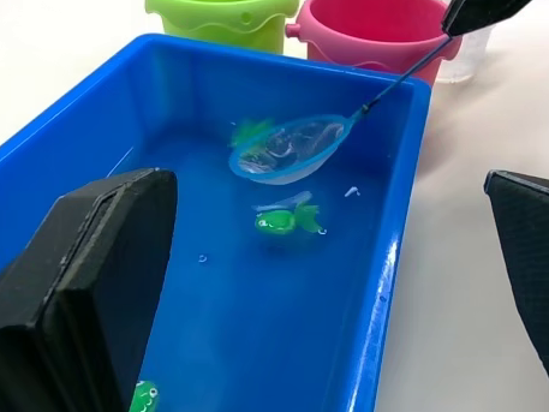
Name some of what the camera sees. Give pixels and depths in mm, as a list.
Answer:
- green fish (286, 221): 256 mm

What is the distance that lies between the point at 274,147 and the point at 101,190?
0.216 meters

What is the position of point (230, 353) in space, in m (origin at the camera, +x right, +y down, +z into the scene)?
(-0.019, 0.063, 0.204)

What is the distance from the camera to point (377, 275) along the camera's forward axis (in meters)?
0.136

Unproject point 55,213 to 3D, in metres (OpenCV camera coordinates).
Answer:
(-0.031, 0.001, 0.068)

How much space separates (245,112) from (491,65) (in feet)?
0.908

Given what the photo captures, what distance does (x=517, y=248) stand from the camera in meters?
0.085

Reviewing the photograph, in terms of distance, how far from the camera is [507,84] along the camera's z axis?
1.372ft

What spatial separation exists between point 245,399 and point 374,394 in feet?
0.308

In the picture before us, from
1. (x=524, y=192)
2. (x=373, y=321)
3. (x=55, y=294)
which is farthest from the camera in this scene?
(x=373, y=321)

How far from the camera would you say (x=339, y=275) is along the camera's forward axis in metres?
0.234

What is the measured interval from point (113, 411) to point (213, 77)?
10.29 inches

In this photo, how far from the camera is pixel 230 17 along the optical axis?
0.314 metres

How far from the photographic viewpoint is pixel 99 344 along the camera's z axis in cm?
6.2

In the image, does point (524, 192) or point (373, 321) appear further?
point (373, 321)

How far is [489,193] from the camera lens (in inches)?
3.88

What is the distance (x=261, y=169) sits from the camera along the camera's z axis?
27.5 centimetres

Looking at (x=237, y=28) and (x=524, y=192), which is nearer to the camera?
(x=524, y=192)
